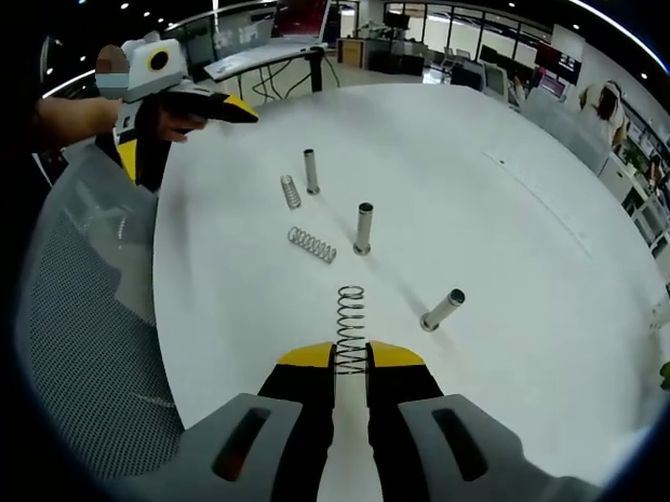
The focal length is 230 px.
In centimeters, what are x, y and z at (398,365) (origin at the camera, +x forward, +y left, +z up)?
(8.3, -2.5, -4.7)

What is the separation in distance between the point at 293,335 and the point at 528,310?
0.779 ft

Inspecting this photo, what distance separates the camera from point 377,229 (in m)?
0.239

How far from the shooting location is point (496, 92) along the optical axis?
59.93 inches

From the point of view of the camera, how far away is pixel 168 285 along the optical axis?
0.203 meters

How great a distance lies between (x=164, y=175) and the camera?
334 millimetres

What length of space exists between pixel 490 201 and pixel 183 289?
0.398 m

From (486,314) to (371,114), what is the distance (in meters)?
0.434

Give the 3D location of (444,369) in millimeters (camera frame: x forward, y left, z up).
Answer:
(153, -88, -98)

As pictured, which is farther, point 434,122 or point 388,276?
point 434,122

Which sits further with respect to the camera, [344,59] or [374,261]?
[344,59]

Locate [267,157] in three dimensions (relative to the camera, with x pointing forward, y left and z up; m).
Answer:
(0.330, 0.108, 0.148)

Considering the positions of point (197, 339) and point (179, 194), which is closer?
point (197, 339)

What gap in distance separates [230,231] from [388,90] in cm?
62.7

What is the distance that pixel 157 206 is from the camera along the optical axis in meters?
0.288

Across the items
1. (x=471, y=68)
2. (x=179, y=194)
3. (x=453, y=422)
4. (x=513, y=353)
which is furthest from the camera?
(x=471, y=68)

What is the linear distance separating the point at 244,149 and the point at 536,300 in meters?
0.481

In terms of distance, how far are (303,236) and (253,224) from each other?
0.067 metres

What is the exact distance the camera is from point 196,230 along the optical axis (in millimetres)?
247

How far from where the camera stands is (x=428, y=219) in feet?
0.804

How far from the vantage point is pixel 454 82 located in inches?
125.08

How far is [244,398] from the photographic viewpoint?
0.060 m

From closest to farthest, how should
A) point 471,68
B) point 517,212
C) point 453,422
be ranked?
1. point 453,422
2. point 517,212
3. point 471,68
